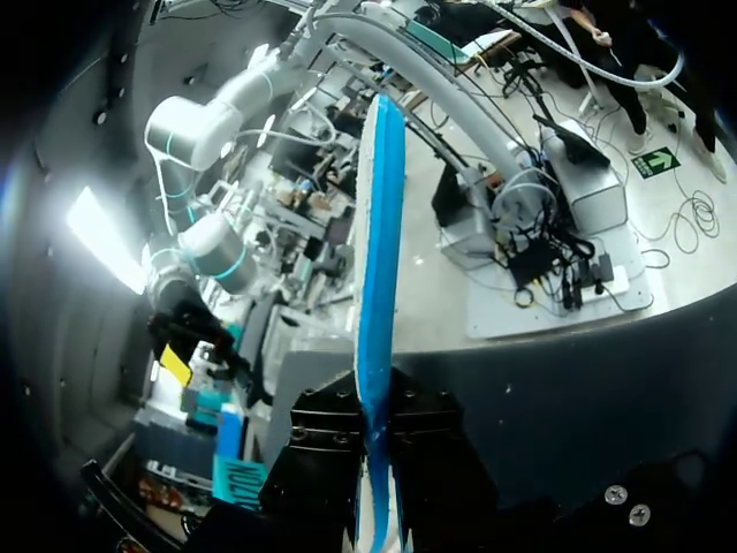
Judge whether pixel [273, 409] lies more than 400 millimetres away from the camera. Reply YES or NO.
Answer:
YES
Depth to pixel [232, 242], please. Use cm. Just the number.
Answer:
40.1
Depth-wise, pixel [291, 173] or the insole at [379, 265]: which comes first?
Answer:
insole at [379, 265]
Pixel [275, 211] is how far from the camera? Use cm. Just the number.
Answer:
194.8
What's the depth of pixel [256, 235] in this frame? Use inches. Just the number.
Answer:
131.4
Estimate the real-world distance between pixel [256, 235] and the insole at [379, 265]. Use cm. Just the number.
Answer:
380.4
